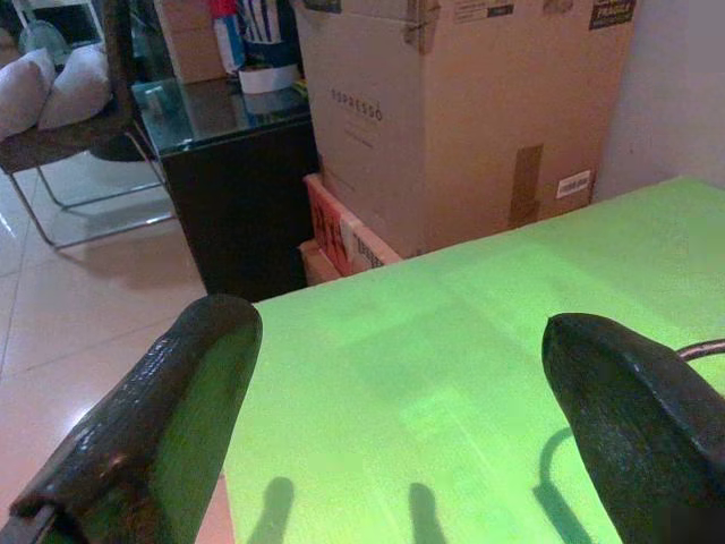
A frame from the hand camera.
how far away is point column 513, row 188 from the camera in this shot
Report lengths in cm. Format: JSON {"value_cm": 58.9}
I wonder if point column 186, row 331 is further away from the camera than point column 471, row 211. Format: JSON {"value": false}
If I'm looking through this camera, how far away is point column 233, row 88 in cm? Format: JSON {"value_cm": 98.3}
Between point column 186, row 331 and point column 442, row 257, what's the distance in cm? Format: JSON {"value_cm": 39.4}
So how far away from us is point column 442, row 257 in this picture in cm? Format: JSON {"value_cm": 45.7}
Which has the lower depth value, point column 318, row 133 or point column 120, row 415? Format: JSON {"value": "point column 120, row 415"}
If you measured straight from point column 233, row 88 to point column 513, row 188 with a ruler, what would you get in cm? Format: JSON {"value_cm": 68.2}
